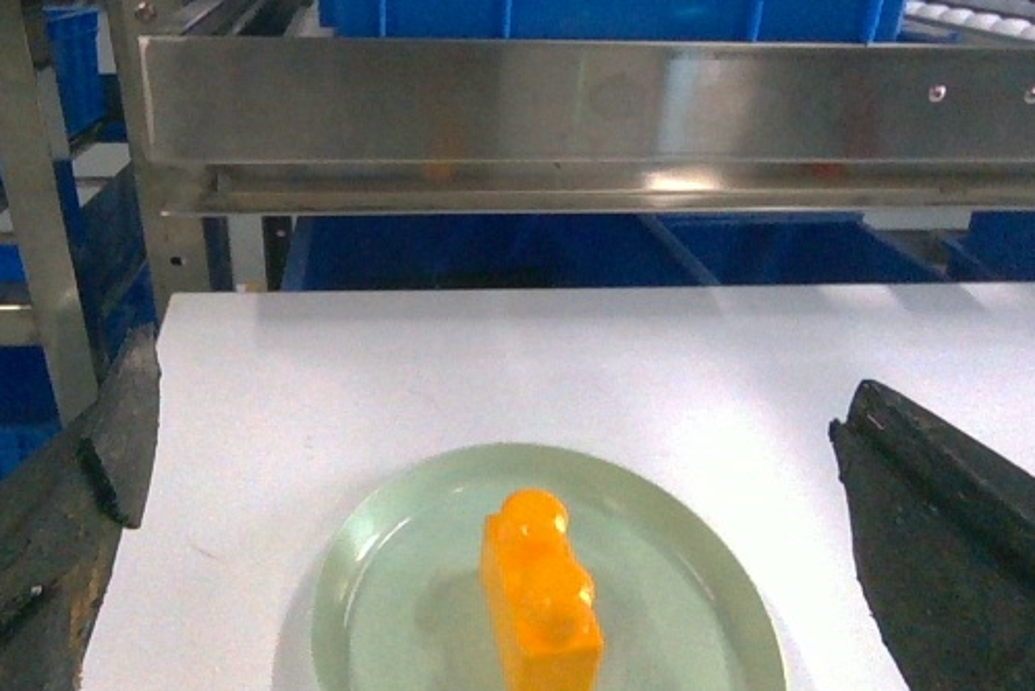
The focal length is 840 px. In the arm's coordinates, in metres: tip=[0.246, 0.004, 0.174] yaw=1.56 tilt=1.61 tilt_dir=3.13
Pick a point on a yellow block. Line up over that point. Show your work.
Yellow block: at (542, 602)
Going straight down, the gripper lands: below the picture
Gap right in the picture ≈ 0.039 m
Gap up in the picture ≈ 0.124 m
Picture right, in the arm's axes = (cos(yaw), sin(yaw)) = (cos(1.56), sin(1.56)) = (0.011, 1.000)
Picture up, in the arm's axes = (-sin(yaw), cos(yaw)) = (-1.000, 0.011)
Move = gap right · picture right + gap up · picture up = 0.039 · (0.011, 1.000) + 0.124 · (-1.000, 0.011) = (-0.124, 0.040) m
Goal = tip + move = (0.246, 0.004) + (-0.124, 0.040) = (0.122, 0.044) m
Distance to move = √((-0.124)² + 0.040²) = 0.130 m
Lined up before moving (within 0.02 m)? 0.130 ≥ 0.02, so no
